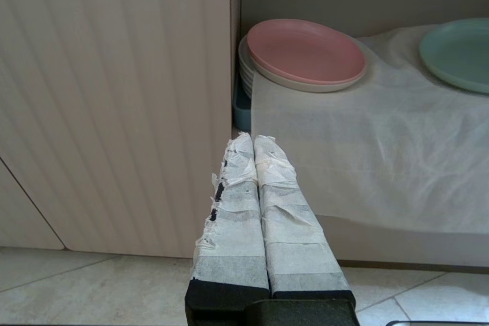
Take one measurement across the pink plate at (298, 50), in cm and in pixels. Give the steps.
True size ≈ 19.3 cm
Endpoints: (247, 40), (365, 63)
Size in pixels = √((365 - 247)² + (63 - 40)²) = 120 px
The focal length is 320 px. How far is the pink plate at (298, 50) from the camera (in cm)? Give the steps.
Distance from the camera = focal length · true size / size in pixels = 320 · 19.3 / 120 = 51.5 cm
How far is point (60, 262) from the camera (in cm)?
74.3
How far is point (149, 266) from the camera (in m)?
0.74
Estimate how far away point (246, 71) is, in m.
0.51
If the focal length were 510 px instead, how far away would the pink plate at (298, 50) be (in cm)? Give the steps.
Distance from the camera = focal length · true size / size in pixels = 510 · 19.3 / 120 = 82.0 cm
